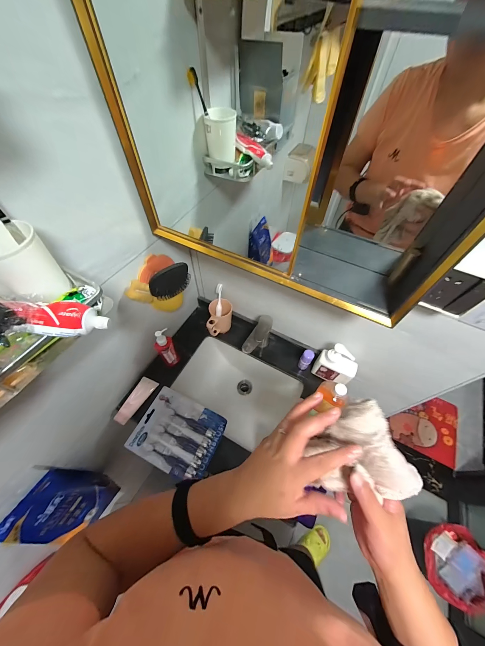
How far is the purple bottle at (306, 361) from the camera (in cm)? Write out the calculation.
Opposite edges: (311, 350), (300, 370)
Physical span ≈ 7.5 cm
Span in the image = √((311 − 300)² + (370 − 350)²) = 23 px
Focal length ≈ 240 px
Depth = focal length × physical span ÷ span in the image = 240 × 7.5 ÷ 23 = 78.3 cm
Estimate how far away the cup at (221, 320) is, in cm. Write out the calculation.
Opposite edges: (216, 298), (213, 336)
Physical span ≈ 13.5 cm
Span in the image = √((216 − 213)² + (336 − 298)²) = 38 px
Depth = focal length × physical span ÷ span in the image = 240 × 13.5 ÷ 38 = 85.3 cm
